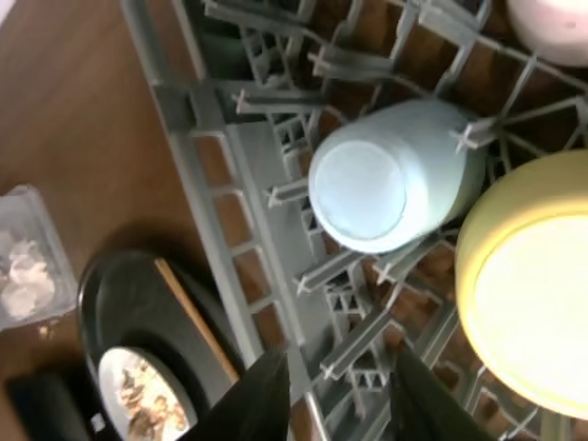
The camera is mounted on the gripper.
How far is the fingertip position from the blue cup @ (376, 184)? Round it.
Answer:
9 cm.
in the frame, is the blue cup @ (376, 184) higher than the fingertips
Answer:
Yes.
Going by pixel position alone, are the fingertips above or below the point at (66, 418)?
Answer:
Above.
